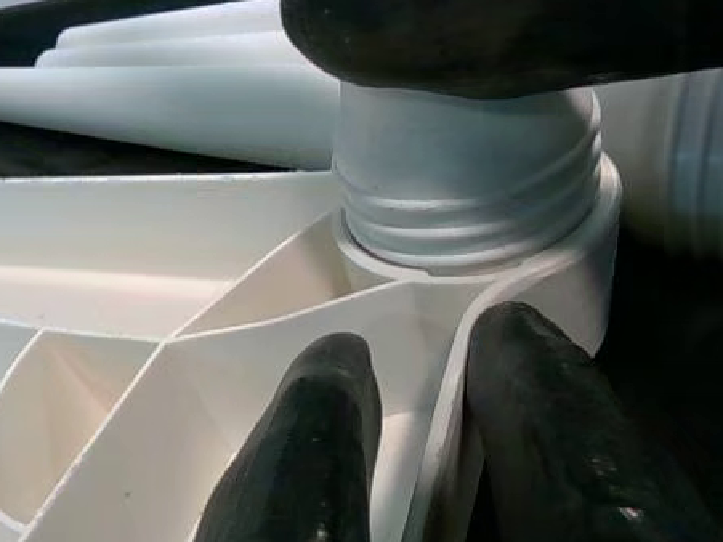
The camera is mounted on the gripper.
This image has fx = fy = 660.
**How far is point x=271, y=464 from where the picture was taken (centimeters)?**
Roughly 6.6 cm.

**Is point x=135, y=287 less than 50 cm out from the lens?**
Yes.

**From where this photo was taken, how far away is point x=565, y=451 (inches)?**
Roughly 2.5 in.

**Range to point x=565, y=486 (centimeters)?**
Roughly 6.1 cm.

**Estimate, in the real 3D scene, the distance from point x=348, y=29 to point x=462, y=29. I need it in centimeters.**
Roughly 1.5 cm.

